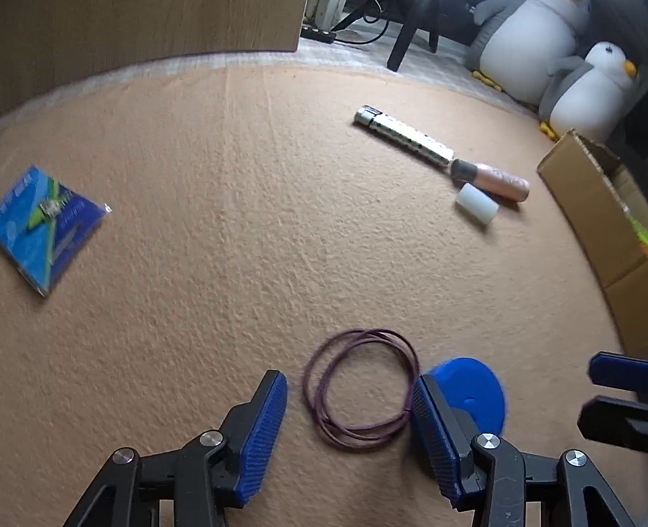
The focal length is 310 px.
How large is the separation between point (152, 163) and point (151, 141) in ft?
0.081

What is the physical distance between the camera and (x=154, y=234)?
0.485 feet

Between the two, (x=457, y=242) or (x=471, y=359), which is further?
(x=457, y=242)

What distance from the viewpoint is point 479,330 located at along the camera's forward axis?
0.516ft

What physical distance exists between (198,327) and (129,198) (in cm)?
9.3

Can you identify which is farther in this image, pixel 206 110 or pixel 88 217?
pixel 206 110

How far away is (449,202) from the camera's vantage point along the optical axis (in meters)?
0.205

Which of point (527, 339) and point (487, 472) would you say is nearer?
point (487, 472)

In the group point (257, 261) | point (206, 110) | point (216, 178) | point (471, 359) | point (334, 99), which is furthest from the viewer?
point (334, 99)

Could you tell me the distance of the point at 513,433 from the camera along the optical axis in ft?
0.421

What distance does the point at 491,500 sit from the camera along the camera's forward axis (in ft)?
0.149

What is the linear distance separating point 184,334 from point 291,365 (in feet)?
0.162

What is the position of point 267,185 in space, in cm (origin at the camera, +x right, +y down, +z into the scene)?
(-3.3, -4.6, 17.8)

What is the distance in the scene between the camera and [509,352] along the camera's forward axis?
0.506 ft

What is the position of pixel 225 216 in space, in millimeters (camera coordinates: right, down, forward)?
(-53, -26, 162)

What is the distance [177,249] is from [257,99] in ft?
0.487

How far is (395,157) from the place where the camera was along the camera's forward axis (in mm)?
217

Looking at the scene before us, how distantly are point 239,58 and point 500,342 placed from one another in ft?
1.121

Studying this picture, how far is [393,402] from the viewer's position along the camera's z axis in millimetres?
129

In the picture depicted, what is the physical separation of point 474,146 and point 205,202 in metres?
0.240

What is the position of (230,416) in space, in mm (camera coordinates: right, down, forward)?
(-29, 45, 84)

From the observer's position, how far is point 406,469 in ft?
0.371

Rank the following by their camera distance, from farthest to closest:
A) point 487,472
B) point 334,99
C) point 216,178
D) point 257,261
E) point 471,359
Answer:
1. point 334,99
2. point 216,178
3. point 257,261
4. point 471,359
5. point 487,472
